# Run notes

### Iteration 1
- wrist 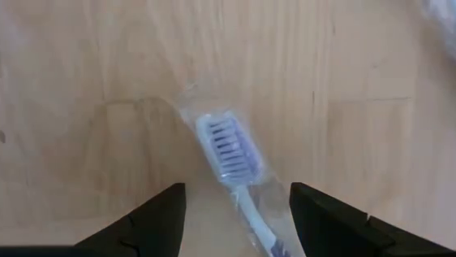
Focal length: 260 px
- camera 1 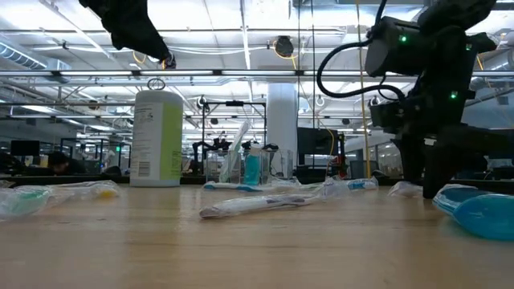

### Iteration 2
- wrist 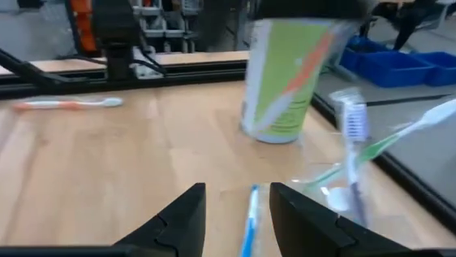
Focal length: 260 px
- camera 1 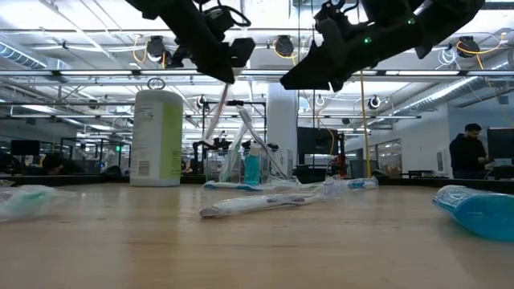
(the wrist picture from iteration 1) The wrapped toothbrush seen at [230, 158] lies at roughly 10.3 centimeters from the camera.
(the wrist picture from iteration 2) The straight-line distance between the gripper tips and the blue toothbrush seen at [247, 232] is 19.8 centimeters.
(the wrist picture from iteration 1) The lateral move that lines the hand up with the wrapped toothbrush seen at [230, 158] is 0.3 centimeters to the left.
